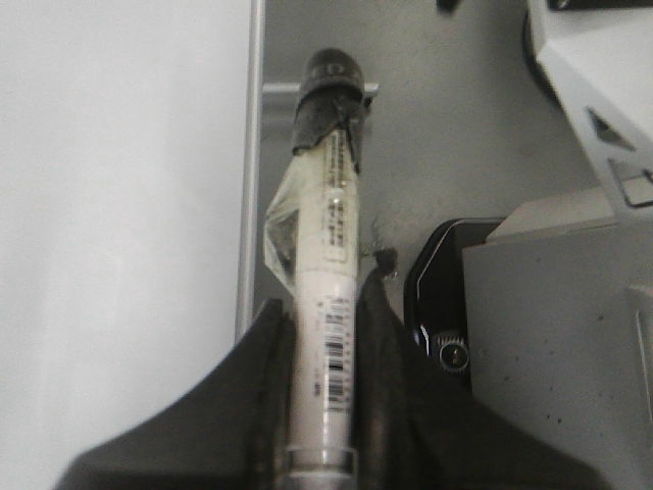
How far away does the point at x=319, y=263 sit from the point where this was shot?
11.6 centimetres
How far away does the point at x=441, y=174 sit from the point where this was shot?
113.2 centimetres
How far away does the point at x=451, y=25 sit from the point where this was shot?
123.0 centimetres
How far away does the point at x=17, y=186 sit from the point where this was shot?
27.7 centimetres
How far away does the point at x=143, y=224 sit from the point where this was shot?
34.0 centimetres
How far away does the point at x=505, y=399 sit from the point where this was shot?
71.4 centimetres
